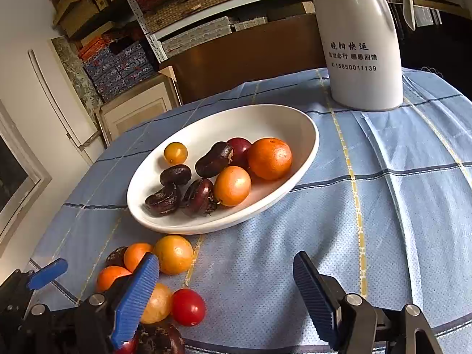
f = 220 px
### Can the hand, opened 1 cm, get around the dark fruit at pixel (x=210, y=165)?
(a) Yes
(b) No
(b)

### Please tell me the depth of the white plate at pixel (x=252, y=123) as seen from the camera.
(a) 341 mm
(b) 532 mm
(a)

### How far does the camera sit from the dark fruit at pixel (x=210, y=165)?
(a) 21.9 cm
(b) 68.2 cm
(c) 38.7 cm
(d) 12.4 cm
(a)

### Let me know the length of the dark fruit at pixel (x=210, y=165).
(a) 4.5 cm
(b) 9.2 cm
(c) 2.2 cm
(a)

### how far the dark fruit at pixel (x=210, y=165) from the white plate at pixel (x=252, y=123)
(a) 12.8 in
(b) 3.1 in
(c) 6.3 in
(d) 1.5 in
(c)

